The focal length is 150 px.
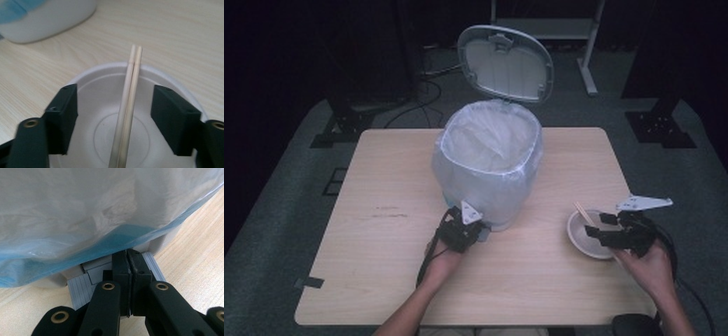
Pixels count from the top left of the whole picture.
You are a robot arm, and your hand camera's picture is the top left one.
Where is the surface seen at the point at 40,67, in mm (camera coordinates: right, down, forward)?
(-101, -23, 207)

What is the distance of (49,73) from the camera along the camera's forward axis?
0.663 feet

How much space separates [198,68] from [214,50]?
44 millimetres

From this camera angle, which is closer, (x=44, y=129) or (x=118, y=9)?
(x=44, y=129)

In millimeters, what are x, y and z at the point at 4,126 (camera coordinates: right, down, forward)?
(-121, 49, 162)

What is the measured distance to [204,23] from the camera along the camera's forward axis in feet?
0.848

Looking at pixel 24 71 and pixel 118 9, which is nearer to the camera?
pixel 24 71

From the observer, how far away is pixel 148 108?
167 millimetres

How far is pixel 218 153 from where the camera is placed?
56 millimetres

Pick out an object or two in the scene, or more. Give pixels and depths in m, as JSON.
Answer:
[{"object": "chopsticks", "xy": [129, 105], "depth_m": 0.119}]

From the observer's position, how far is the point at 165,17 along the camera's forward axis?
0.268 m

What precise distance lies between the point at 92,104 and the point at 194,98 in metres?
0.094

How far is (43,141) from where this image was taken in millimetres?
56

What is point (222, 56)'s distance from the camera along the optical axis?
8.69 inches

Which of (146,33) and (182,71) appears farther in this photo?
(146,33)

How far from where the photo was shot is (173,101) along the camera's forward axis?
0.082 meters

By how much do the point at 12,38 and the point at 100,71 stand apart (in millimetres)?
166
